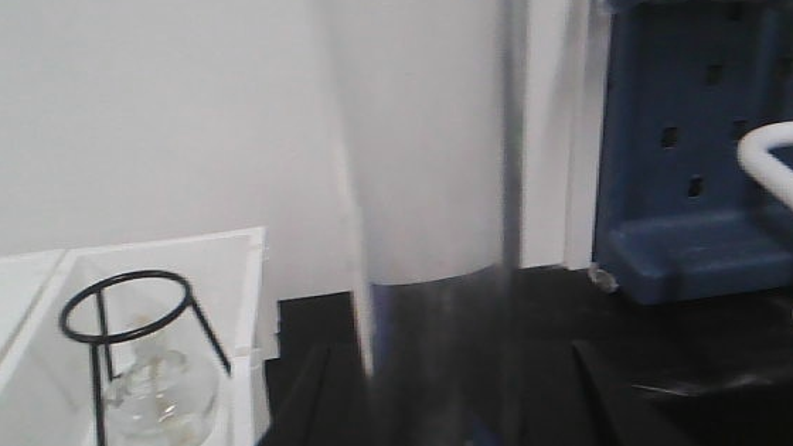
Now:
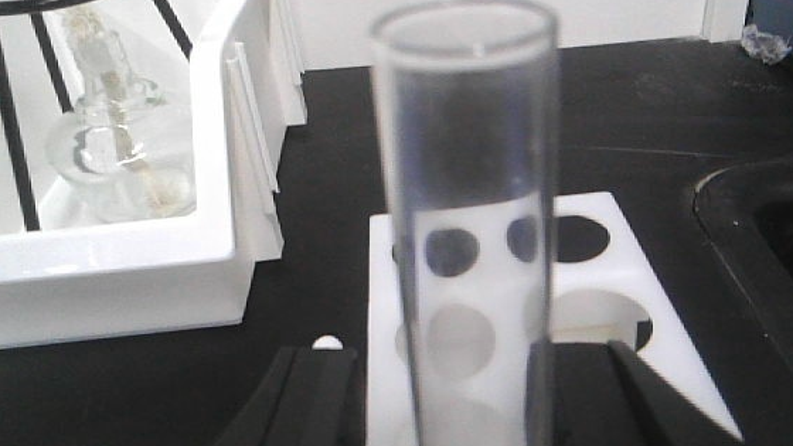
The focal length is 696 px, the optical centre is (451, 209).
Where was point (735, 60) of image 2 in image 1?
[585, 288]
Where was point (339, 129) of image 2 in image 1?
[304, 359]
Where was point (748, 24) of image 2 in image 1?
[592, 261]
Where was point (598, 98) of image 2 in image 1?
hidden
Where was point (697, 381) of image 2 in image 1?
out of view
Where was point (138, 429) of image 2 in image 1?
out of view
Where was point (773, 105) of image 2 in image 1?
[608, 330]
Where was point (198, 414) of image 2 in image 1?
out of view
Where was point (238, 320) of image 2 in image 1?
out of view
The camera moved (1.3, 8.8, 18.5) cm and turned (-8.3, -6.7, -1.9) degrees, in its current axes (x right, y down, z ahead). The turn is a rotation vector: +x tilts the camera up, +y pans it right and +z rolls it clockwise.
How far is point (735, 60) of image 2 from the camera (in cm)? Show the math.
Same point in image 1: (585, 288)
Lens distortion: small
Corrected for the turn = (585, 288) rotated by (8.3, 6.7, 1.9) degrees = (670, 193)
Disparity in y = 193 - 60 = 133 px
Pixels from centre = 193 - 209 = -16 px
Depth = (focal length * move down - pixels from centre * move ahead) / disparity = (696 * 8.8 - (-16) * 18.5) / 133 = (6124.8 - (-296)) / 133 = 6420.8 / 133 = 48.3 cm
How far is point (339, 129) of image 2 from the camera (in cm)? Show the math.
Same point in image 1: (304, 359)
Lens distortion: small
Corrected for the turn = (304, 359) rotated by (8.3, 6.7, 1.9) degrees = (386, 251)
Disparity in y = 251 - 129 = 122 px
Pixels from centre = 251 - 209 = 42 px
Depth = (focal length * move down - pixels from centre * move ahead) / disparity = (696 * 8.8 - 42 * 18.5) / 122 = (6124.8 - 777) / 122 = 5347.8 / 122 = 43.8 cm
